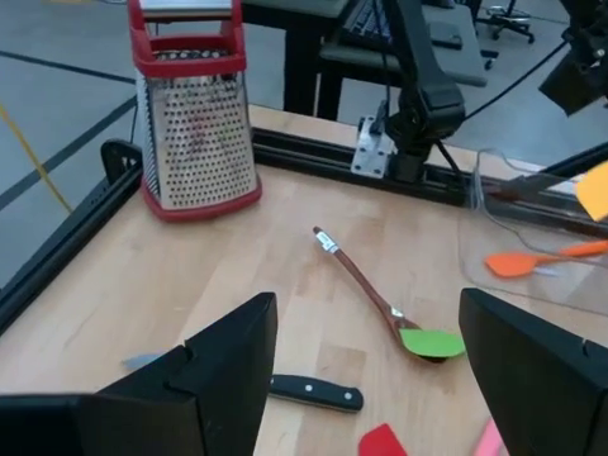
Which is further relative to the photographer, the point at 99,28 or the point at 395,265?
the point at 99,28

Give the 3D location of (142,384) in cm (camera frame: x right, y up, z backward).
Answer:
(-2.4, -2.3, -6.2)

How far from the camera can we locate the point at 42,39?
3.127 metres

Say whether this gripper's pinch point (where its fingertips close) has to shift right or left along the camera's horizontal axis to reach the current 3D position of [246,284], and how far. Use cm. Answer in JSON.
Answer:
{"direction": "left", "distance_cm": 8.1}

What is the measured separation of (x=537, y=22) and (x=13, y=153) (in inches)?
201.74

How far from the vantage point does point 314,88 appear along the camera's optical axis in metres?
0.944

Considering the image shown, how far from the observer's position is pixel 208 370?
6.6 cm

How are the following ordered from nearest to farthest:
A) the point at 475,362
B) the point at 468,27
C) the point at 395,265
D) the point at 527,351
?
the point at 527,351, the point at 475,362, the point at 395,265, the point at 468,27

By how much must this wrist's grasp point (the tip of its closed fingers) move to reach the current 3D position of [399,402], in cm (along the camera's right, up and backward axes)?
(7.4, -14.4, -27.2)

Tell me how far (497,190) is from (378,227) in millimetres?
194

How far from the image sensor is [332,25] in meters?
0.848

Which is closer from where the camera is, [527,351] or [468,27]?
[527,351]

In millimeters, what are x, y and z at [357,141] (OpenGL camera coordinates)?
(94, 151, -711)

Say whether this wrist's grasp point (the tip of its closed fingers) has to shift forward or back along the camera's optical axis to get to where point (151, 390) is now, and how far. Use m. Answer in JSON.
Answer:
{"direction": "back", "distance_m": 0.049}

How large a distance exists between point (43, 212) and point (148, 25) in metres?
1.665

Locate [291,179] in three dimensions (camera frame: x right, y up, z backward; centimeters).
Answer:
(-1.7, 7.4, -62.5)

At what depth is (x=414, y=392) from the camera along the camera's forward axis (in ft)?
1.275

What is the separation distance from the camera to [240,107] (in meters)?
0.488

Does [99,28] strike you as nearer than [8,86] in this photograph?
No

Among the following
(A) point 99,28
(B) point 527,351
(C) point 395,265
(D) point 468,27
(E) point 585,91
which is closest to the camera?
(B) point 527,351

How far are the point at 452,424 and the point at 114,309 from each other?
35.4cm

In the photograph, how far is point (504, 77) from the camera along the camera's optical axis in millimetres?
3307

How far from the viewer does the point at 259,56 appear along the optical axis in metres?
2.836

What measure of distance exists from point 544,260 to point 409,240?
0.539 ft

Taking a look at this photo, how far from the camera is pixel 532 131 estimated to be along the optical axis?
2.732m

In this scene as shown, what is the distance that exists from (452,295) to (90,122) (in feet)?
7.951

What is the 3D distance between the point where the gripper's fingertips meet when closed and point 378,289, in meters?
0.382
